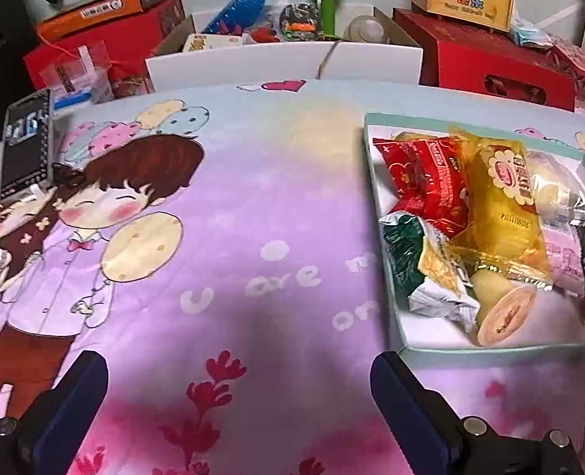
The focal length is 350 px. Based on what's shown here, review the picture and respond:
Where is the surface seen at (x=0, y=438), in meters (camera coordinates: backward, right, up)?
(-0.048, -0.066, -0.047)

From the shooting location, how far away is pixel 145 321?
0.200 metres

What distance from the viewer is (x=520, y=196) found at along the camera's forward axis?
0.538 feet

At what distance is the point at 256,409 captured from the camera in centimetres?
16.7

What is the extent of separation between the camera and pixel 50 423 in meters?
0.058

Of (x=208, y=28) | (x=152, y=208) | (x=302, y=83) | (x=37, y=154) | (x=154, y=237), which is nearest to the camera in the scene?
(x=154, y=237)

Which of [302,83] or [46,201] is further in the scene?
[302,83]

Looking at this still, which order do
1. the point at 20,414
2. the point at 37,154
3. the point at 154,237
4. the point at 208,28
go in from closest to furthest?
1. the point at 20,414
2. the point at 154,237
3. the point at 37,154
4. the point at 208,28

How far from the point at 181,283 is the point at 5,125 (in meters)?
0.355

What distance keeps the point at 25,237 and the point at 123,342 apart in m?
0.160

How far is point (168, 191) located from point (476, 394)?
0.278m

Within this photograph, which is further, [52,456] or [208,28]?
[208,28]

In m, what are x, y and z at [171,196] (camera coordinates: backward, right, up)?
(-0.275, -0.100, 0.036)

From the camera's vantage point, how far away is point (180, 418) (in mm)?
162

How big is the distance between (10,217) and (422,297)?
370 mm

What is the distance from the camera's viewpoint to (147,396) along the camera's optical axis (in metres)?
0.169

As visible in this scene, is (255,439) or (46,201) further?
(46,201)

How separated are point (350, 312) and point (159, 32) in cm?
56.0

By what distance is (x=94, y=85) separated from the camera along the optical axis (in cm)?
47.0

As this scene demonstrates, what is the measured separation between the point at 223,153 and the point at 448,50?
40.8 cm

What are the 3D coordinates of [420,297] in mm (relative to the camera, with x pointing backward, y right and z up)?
(-160, 64, -28)

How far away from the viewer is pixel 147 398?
168mm

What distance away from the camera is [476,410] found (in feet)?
0.529
